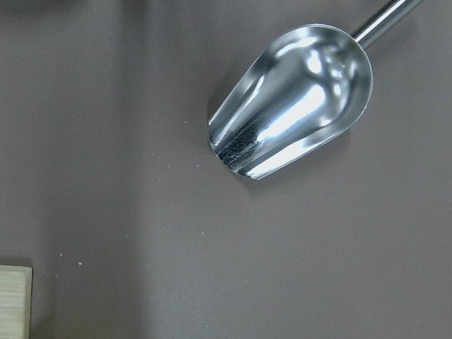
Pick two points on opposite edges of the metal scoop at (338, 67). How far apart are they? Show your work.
True size ≈ 8.3 cm
Endpoints: (313, 24), (364, 109)
Size in pixels = √((364 - 313)² + (109 - 24)²) = 99 px
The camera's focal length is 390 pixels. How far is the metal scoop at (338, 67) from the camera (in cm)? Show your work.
Distance from the camera = focal length · true size / size in pixels = 390 · 8.3 / 99 = 32.7 cm
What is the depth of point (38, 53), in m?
0.364
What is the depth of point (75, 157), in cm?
36.4
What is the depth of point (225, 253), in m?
0.364
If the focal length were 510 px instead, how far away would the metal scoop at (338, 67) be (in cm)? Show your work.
Distance from the camera = focal length · true size / size in pixels = 510 · 8.3 / 99 = 42.8 cm
